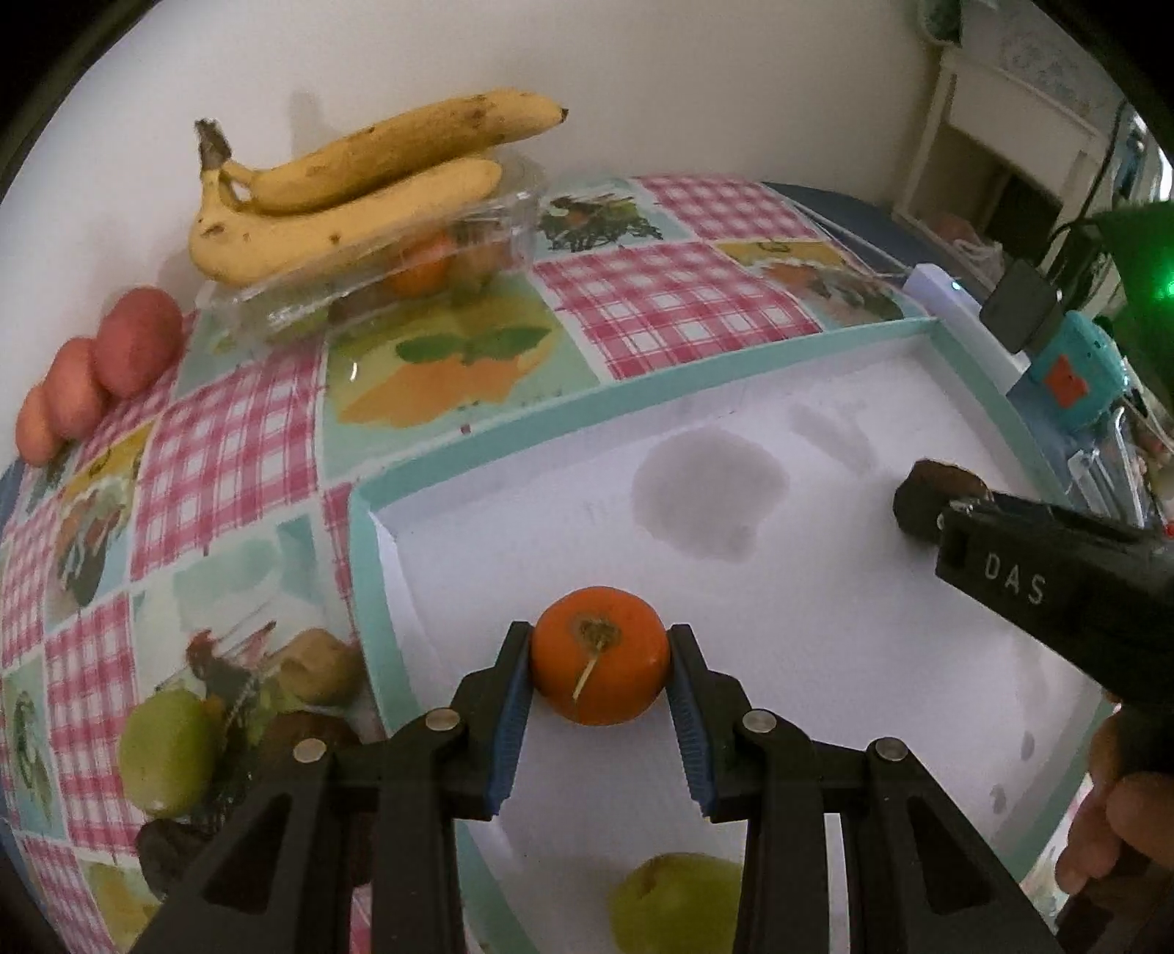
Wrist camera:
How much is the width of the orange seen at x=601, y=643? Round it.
Approximately 3 cm

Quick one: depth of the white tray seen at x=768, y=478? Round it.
Approximately 16 cm

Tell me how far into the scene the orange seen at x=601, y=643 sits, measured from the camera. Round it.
Approximately 10 cm

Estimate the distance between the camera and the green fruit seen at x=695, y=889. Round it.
Approximately 7 cm

